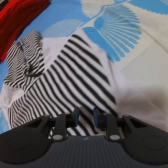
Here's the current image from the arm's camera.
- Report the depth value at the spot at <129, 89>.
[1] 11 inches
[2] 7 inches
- [2] 7 inches
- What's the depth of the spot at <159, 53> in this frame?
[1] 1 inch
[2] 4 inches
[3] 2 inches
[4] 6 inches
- [4] 6 inches
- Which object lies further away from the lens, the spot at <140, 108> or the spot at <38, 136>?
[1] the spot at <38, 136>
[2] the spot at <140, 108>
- [2] the spot at <140, 108>
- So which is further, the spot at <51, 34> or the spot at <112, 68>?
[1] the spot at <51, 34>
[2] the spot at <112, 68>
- [1] the spot at <51, 34>
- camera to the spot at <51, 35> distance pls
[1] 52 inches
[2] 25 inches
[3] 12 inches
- [3] 12 inches
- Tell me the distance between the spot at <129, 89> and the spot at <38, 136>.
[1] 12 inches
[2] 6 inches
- [2] 6 inches
